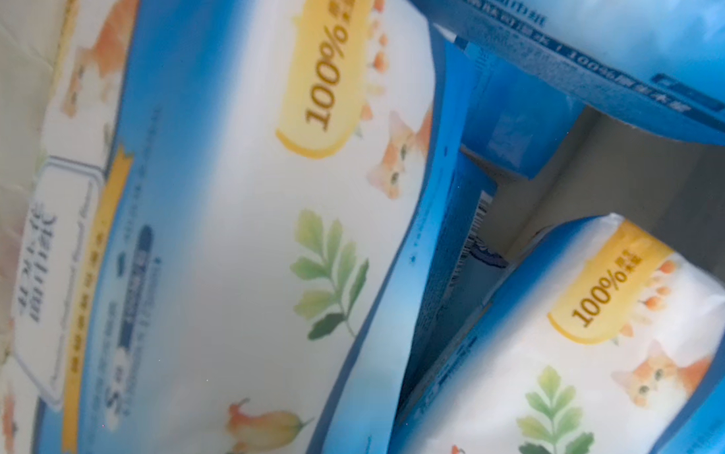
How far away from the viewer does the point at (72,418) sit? about 92 mm
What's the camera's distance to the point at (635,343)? about 114 mm
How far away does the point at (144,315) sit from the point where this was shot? about 85 mm
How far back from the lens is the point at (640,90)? about 114 mm
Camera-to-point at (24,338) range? about 105 mm
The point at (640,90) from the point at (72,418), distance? about 151 mm
